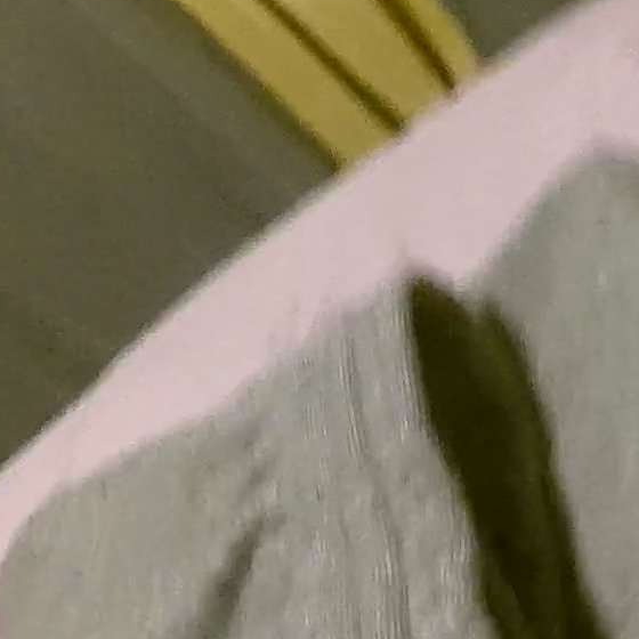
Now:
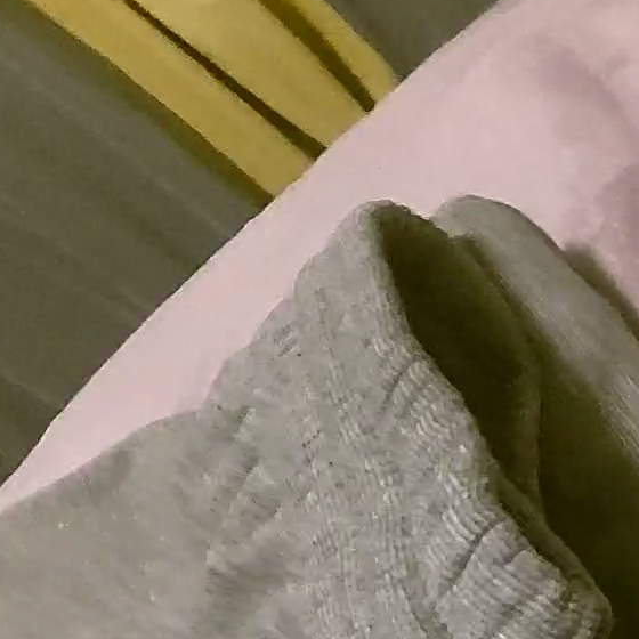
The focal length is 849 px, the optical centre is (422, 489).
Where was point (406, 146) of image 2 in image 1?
[522, 110]
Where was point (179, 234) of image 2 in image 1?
[245, 190]
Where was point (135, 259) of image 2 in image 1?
[198, 211]
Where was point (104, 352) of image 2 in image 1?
[158, 301]
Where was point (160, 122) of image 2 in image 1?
[237, 77]
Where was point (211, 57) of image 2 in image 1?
[294, 17]
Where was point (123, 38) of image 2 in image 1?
out of view
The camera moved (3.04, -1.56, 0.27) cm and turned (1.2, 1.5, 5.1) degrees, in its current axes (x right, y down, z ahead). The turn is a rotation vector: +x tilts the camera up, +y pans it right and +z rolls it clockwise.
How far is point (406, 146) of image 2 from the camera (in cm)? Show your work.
In image 1: (522, 110)
Lens distortion: too large to triangulate
Estimated depth ≈ 39.4 cm
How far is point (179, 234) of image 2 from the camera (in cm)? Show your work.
In image 1: (245, 190)
Lens distortion: too large to triangulate
Estimated depth ≈ 124.9 cm
